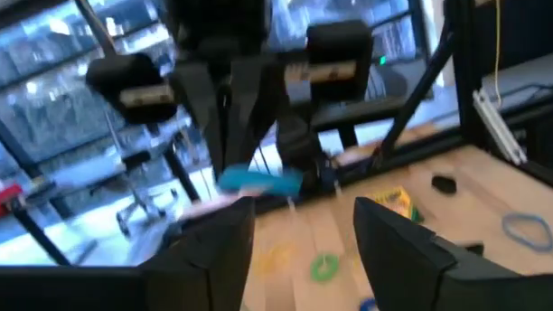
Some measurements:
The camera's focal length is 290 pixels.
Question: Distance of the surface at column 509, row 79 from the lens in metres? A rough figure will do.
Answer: 2.7 meters

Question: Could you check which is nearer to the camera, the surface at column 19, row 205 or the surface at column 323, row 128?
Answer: the surface at column 323, row 128

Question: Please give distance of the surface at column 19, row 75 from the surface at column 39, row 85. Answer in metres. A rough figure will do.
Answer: 0.2 meters

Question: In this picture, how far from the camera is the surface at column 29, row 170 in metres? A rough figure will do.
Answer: 3.4 meters

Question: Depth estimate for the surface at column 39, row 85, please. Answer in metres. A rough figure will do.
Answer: 3.0 meters

